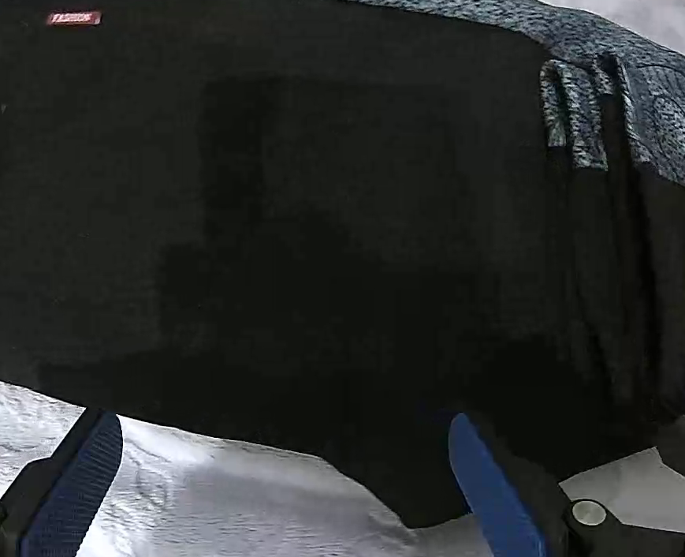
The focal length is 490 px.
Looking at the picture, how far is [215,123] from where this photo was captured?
14.8cm

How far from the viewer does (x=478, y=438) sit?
0.099 meters

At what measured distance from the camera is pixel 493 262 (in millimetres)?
158

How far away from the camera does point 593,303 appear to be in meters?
0.161

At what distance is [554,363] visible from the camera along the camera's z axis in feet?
0.514

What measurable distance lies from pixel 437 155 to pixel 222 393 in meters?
0.104

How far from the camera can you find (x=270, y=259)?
0.480ft

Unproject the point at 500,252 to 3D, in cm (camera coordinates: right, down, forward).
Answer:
(5.4, -0.9, 15.9)

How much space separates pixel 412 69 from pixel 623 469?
17.1 cm

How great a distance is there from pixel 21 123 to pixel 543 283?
0.190 metres

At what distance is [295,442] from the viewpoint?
140 millimetres

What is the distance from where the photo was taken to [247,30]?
0.152 meters

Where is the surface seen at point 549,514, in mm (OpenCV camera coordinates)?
(38, 41, 74)

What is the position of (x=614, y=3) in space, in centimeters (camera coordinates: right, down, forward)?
(14.0, -13.4, 18.6)

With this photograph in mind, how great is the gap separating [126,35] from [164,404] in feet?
0.415

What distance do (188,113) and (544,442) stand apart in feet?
0.538

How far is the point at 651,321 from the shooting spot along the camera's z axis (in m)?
0.157

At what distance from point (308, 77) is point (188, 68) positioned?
0.135 ft
